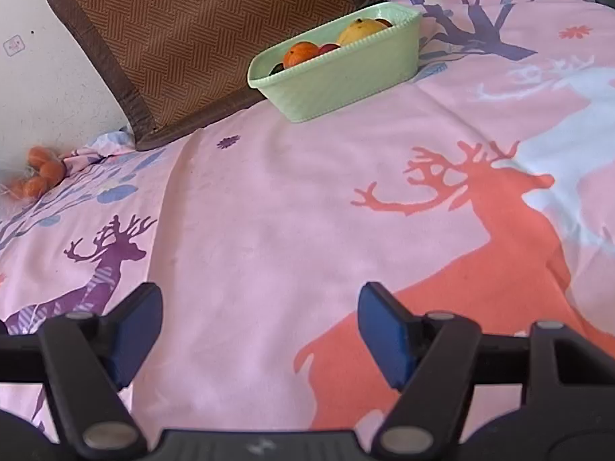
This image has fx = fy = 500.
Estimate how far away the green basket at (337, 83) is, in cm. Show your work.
Physical span ≈ 15.5 cm
Edges: (262, 94), (420, 30)
Span in the image = √((420 - 262)² + (94 - 30)²) = 170 px
Distance from the camera = focal length · physical span / span in the image = 500 · 15.5 / 170 = 45.6 cm
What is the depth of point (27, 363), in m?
0.08
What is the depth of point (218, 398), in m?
0.22
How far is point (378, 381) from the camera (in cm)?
19.3
